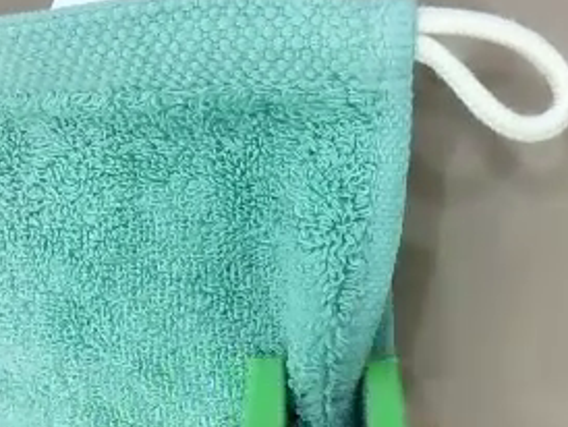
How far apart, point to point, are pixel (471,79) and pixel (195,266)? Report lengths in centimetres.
That's roughly 6 cm.
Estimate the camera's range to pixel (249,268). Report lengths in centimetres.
Roughly 15 cm.
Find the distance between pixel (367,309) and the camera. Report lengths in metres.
Around 0.14 m.
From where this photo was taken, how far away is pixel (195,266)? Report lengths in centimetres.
About 15 cm.
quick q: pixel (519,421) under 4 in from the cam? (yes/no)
No.
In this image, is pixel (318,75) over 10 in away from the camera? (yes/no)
No.
